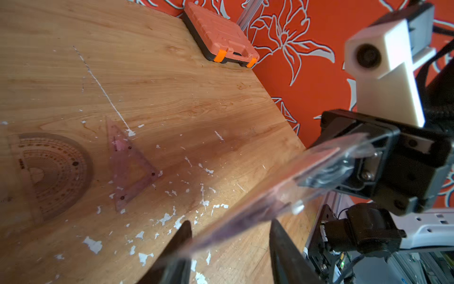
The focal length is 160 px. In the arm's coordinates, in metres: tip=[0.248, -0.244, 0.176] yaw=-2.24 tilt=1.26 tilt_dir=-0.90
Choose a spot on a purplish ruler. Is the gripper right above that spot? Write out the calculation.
Purplish ruler: pixel (130, 162)
Where the gripper would land: (155, 257)
Gap right in the picture ≈ -0.067 m
Gap up in the picture ≈ 0.103 m
Picture right, in the arm's axes = (cos(yaw), sin(yaw)) = (cos(-2.24), sin(-2.24)) = (-0.620, -0.784)
Picture up, in the arm's axes = (-sin(yaw), cos(yaw)) = (0.784, -0.620)
Move = gap right * picture right + gap up * picture up = -0.067 * (-0.620, -0.784) + 0.103 * (0.784, -0.620) = (0.122, -0.011) m
Goal = tip + move = (0.248, -0.244) + (0.122, -0.011) = (0.370, -0.255) m
Length of the move = sqrt(0.122^2 + (-0.011)^2) = 0.122 m
Lined up (within 0.02 m)? 0.122 >= 0.02, so no
